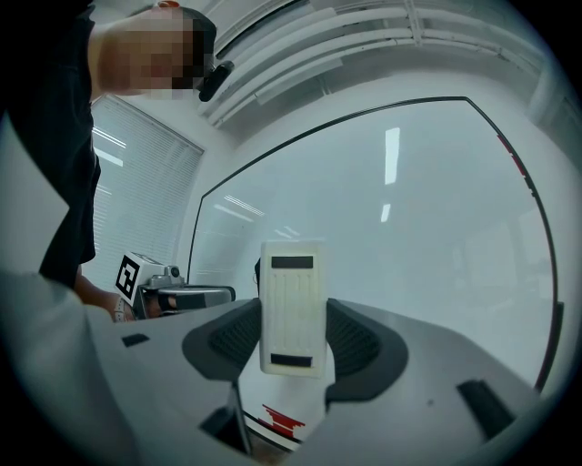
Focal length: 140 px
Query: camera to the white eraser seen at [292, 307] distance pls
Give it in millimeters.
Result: 89 millimeters
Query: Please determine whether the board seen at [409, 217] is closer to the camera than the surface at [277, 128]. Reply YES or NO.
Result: YES
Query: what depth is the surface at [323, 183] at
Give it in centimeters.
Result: 30.1 centimeters
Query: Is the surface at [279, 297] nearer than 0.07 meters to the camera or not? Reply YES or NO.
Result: NO
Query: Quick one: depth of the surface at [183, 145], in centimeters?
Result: 91.4 centimeters
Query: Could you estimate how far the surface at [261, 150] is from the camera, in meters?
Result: 1.048 meters
